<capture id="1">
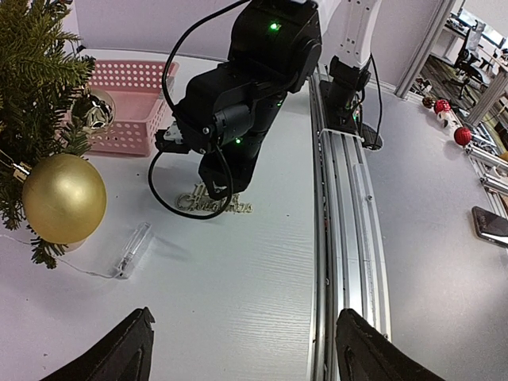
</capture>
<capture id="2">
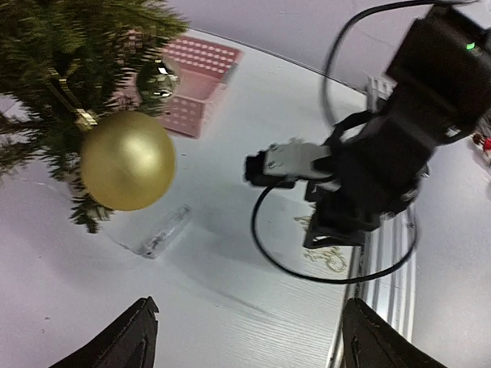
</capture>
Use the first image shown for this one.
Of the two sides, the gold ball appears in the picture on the left.
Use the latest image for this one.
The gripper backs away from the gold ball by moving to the right.
